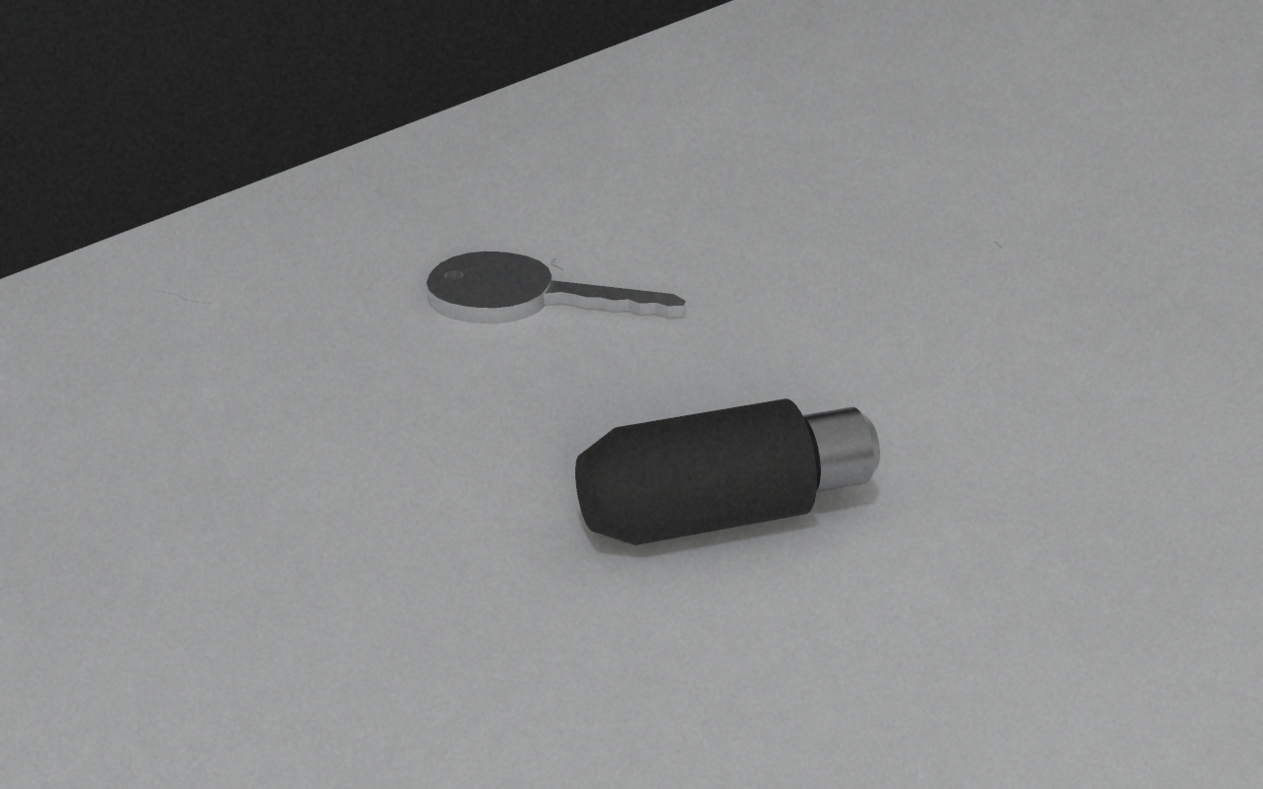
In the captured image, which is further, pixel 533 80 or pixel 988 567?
pixel 533 80

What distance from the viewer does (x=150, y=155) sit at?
2.646 feet

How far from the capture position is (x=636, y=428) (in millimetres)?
407

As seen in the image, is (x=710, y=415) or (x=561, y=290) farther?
(x=561, y=290)

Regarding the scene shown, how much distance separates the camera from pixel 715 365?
1.535 feet

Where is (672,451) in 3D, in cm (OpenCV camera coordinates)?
(0.7, 1.0, 40.4)

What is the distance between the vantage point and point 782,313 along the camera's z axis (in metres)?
0.487

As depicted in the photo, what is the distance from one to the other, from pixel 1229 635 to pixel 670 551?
0.094 m

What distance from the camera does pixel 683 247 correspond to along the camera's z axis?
51.3 centimetres

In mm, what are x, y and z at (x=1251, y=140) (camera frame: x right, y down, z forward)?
(144, -59, 561)

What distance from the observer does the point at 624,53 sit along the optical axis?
608 millimetres

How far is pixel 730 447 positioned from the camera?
1.331ft

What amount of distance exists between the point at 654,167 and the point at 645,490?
16.2 cm

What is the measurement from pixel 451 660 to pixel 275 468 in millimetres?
68

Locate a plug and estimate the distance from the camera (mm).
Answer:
(720, 469), 404 mm

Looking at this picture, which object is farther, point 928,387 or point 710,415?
point 928,387

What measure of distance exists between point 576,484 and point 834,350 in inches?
3.17

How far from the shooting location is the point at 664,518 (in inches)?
15.89
